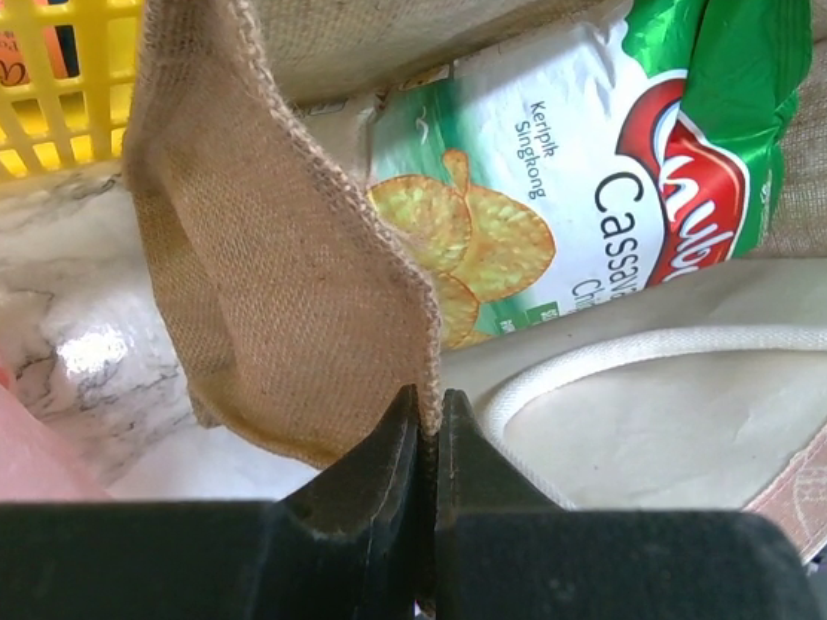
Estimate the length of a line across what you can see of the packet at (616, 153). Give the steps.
True size ≈ 12.4 cm
Opposite edges: (562, 22), (669, 280)
Apparent size = √((669 - 562)² + (280 - 22)²) = 279 px
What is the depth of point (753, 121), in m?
0.241
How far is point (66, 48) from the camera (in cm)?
18.1
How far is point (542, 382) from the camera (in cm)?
30.2
